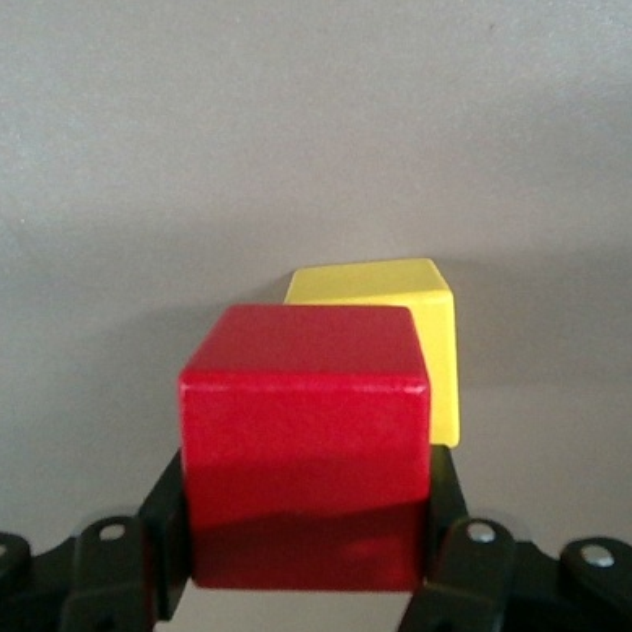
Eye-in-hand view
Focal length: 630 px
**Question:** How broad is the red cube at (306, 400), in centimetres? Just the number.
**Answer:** 4.8

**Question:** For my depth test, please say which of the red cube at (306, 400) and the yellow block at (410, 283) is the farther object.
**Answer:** yellow block

